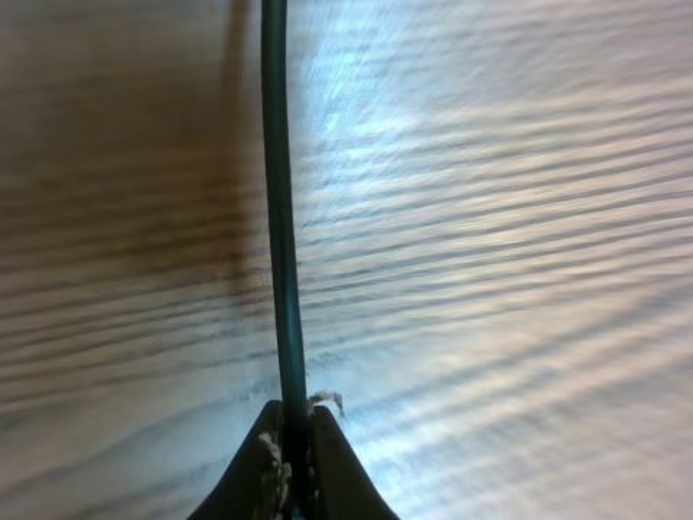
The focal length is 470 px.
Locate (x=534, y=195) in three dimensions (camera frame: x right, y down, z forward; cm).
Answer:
(4.6, -1.6, 12.0)

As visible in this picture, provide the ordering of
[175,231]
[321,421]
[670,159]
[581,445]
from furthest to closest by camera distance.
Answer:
[581,445]
[670,159]
[175,231]
[321,421]

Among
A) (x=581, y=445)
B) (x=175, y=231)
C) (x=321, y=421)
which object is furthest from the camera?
(x=581, y=445)

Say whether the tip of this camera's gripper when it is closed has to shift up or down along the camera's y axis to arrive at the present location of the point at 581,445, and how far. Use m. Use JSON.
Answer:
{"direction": "down", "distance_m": 0.023}

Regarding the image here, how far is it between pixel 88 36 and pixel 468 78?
0.266ft

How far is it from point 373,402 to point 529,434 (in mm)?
51

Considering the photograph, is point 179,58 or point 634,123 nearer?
point 179,58

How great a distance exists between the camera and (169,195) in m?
0.102

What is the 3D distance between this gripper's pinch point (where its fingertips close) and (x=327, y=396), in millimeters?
32

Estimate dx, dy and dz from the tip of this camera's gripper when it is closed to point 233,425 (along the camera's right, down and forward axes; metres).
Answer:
(-0.021, 0.010, 0.029)

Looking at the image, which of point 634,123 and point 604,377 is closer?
point 634,123

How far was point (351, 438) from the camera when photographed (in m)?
0.132

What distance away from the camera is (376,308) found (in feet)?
0.397

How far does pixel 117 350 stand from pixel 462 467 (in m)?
0.105

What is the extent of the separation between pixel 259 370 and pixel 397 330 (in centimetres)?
3.8

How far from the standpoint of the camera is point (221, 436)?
124 mm

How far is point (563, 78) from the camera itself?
0.369 ft

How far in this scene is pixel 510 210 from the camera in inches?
4.74

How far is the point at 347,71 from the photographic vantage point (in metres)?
0.102

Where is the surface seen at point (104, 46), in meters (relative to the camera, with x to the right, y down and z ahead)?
(-0.049, -0.043, 0.090)

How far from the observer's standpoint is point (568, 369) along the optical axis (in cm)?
14.0

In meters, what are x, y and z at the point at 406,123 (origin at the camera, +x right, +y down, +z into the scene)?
(0.013, -0.031, 0.108)

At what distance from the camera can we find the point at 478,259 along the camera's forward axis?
0.403ft

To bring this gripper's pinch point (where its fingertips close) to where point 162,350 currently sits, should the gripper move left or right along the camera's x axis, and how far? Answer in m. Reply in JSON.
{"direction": "left", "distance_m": 0.036}

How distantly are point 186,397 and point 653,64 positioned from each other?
0.457 ft

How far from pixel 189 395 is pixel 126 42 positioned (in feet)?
0.274

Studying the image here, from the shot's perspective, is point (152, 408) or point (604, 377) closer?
point (152, 408)
